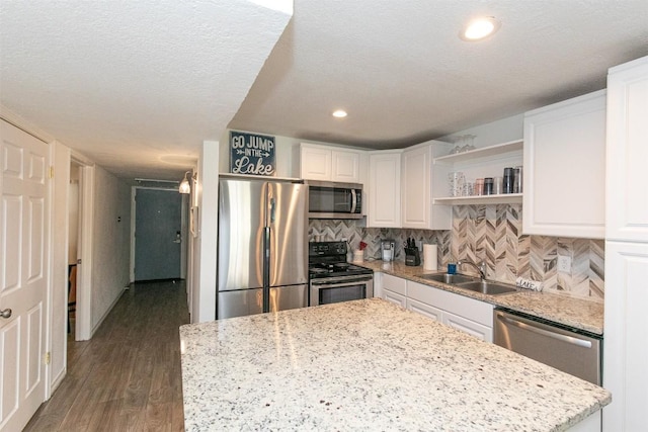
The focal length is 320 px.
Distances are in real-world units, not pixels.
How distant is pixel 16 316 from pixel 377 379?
7.56 ft

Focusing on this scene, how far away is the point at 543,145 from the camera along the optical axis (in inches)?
88.7

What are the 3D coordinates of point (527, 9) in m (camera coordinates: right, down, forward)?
(0.87, -0.88, 1.36)

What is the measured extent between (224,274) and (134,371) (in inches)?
50.6

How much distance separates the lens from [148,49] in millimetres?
1136

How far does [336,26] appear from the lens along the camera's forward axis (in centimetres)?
148

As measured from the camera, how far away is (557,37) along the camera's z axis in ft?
5.17

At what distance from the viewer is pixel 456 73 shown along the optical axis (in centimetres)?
197

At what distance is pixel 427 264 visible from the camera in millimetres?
3467

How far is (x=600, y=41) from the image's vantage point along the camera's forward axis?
1.61 m

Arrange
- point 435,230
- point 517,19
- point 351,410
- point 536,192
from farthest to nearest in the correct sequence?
point 435,230
point 536,192
point 517,19
point 351,410

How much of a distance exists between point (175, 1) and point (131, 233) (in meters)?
6.86

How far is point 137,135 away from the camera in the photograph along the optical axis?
2.36 meters

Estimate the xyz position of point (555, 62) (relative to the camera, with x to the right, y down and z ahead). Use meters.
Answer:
(1.33, -0.88, 1.83)

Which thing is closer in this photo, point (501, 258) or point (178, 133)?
point (178, 133)

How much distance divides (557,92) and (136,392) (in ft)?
12.9

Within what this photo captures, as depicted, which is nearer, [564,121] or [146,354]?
[564,121]

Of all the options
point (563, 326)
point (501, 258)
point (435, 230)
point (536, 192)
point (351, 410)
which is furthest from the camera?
point (435, 230)

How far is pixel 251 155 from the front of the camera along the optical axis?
3.42 meters

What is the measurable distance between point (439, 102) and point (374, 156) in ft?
4.31

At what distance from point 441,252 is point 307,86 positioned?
2.34 meters

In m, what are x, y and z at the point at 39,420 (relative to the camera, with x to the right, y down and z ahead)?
(-1.99, 1.43, 2.23)

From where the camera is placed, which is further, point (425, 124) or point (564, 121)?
point (425, 124)
